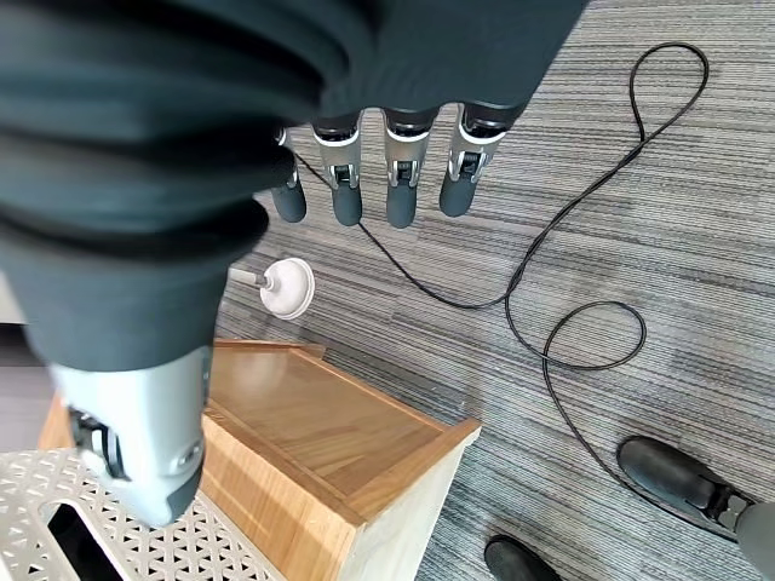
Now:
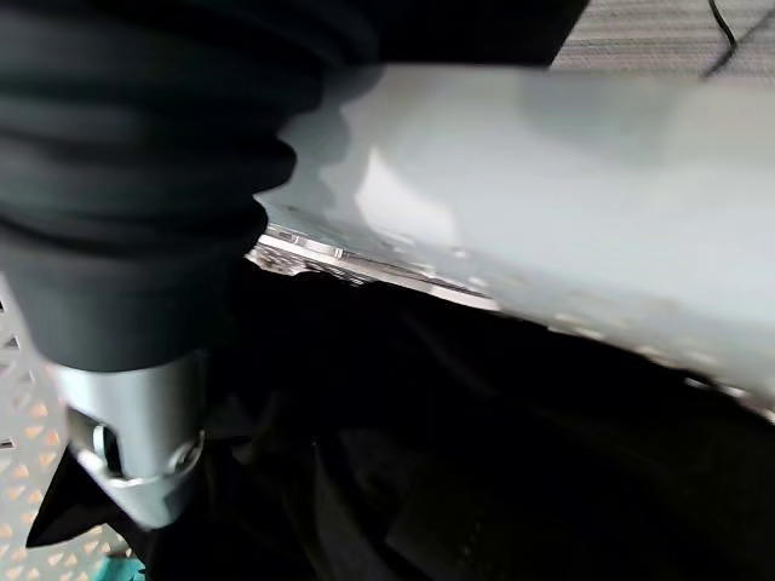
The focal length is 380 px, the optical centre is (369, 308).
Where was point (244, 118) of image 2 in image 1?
on the gripper
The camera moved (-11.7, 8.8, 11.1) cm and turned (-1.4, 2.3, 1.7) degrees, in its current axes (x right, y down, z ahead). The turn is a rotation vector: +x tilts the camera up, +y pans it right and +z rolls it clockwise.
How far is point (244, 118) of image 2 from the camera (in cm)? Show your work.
Same point in image 1: it moves with the camera, so can't triangulate
Estimated depth: about 6.0 cm
